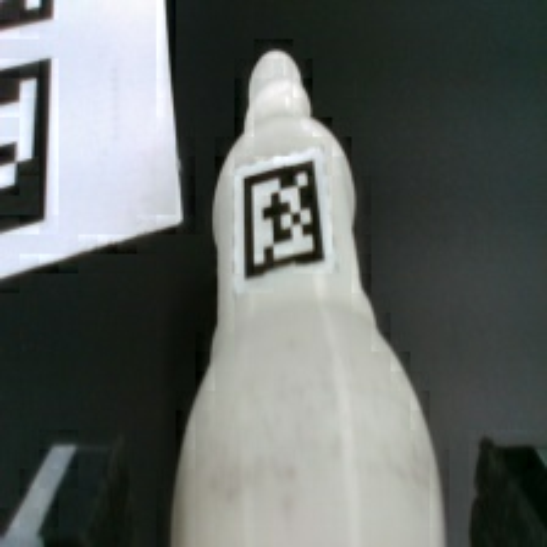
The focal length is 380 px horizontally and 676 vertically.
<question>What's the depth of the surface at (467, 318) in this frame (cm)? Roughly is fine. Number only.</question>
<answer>14</answer>
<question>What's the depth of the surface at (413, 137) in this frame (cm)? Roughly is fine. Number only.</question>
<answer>16</answer>
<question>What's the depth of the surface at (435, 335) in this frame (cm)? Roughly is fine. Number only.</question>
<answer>14</answer>
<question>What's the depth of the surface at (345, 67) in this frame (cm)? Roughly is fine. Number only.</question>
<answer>17</answer>
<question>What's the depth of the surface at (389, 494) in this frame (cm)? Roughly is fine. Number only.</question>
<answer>7</answer>
